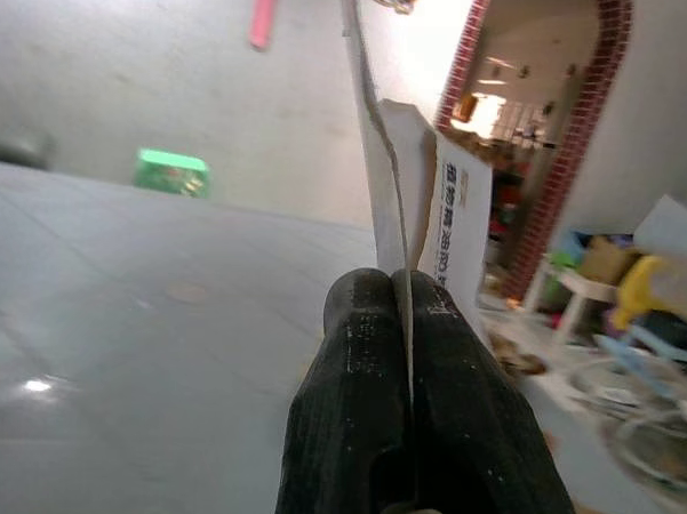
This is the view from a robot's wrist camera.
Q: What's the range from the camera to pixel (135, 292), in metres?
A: 0.501 metres from the camera.
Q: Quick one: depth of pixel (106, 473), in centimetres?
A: The depth is 28.3 centimetres.
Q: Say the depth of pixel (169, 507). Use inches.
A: 10.6 inches from the camera.
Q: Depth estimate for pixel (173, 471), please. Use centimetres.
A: 29.4 centimetres.
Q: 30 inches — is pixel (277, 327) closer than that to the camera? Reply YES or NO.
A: YES
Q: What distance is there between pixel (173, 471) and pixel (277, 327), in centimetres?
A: Around 21.8 centimetres.
